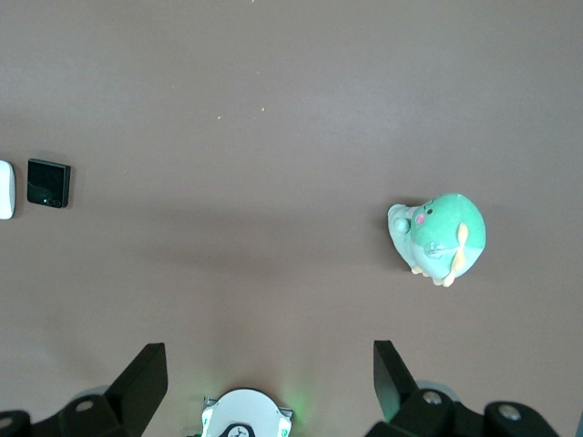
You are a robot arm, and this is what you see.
The span of the phone at (48, 183) from edge to edge is 7.8cm.
The real-world distance between the mouse at (5, 189) and the phone at (48, 183) is approximately 8.2cm.
